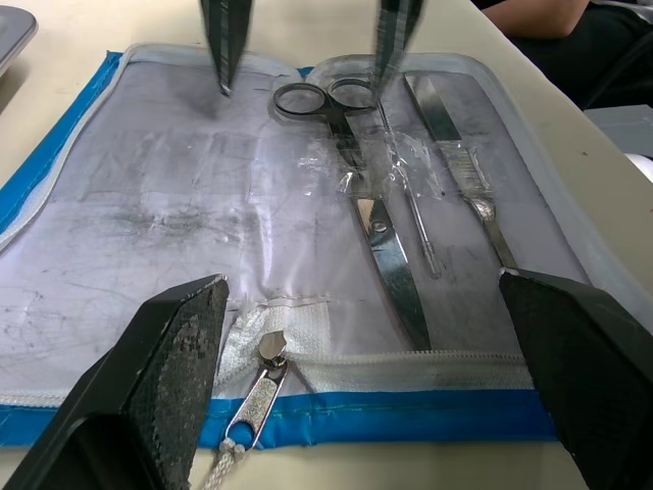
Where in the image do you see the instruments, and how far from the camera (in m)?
(383, 219), 0.128 m

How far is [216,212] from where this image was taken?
12.9cm

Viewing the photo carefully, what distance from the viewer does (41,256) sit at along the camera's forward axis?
0.115 m

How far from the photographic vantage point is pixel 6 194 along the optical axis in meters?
0.125

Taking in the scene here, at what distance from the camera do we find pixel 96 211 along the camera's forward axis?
0.128 metres

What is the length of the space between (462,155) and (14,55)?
21.3 centimetres

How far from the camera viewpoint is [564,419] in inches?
2.84

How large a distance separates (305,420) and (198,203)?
0.078 metres

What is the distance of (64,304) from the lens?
10.6 centimetres

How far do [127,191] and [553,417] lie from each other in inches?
5.38

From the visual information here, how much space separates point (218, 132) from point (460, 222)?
3.92 inches

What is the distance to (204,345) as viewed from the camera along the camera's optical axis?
79mm

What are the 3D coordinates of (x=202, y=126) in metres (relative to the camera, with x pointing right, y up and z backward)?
(-0.051, 0.048, -0.163)

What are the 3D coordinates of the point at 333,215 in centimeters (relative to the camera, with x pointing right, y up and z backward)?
(0.2, 0.9, -12.9)

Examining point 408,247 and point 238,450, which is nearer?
point 238,450

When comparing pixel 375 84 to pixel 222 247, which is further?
pixel 375 84

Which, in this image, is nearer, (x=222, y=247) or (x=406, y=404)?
(x=406, y=404)

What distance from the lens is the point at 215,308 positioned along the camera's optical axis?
0.086m
